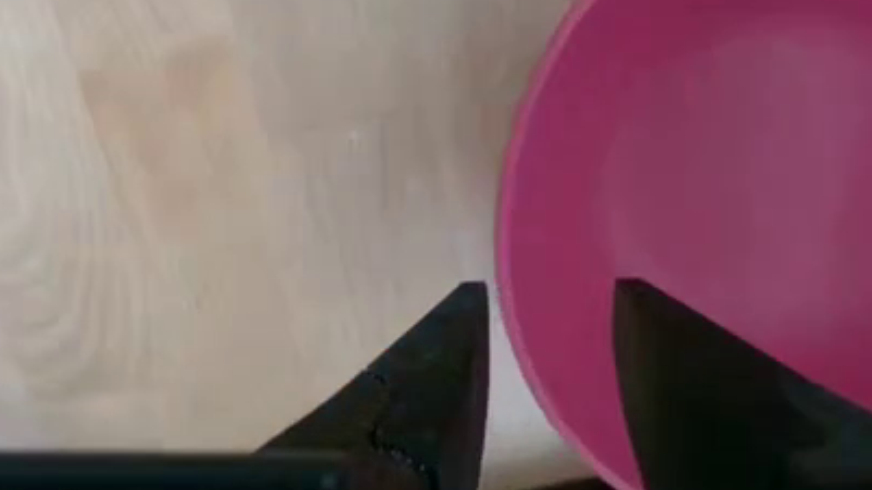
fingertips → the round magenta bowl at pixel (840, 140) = 136 millimeters
